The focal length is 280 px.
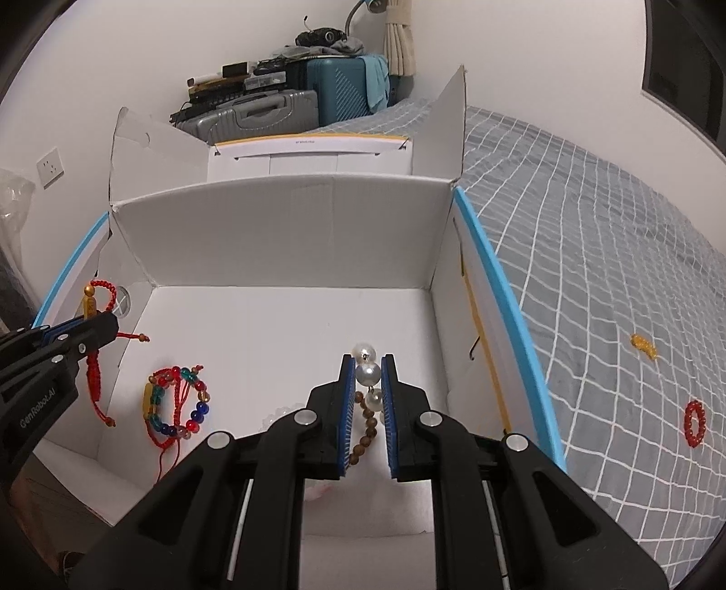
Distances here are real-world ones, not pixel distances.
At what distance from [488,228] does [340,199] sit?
0.887ft

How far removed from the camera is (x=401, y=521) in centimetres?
14.3

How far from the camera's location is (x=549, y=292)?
29.6 cm

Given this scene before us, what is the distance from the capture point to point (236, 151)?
38.1 centimetres

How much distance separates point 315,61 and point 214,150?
25.12 inches

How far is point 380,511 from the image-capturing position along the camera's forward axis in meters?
0.148

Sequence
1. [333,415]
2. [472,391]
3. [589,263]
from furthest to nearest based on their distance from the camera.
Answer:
[589,263] → [472,391] → [333,415]

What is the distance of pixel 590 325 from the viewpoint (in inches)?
10.35

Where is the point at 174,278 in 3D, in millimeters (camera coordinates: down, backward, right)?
(-19, -262, -224)

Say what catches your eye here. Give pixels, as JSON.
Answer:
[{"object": "multicoloured glass bead bracelet", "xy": [174, 404]}, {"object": "grey checked bedspread", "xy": [612, 280]}, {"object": "red bead ring", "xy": [694, 418]}]

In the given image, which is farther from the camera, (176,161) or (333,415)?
(176,161)

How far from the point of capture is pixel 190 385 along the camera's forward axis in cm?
19.6

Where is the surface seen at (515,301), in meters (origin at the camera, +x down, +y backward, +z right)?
(0.003, -0.122, 0.069)

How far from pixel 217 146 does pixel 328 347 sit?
15.88 inches

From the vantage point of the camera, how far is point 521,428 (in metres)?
0.097

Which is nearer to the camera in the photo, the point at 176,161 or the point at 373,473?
the point at 373,473

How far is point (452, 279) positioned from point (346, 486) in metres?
0.170

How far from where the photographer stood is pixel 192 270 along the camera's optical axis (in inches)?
9.99
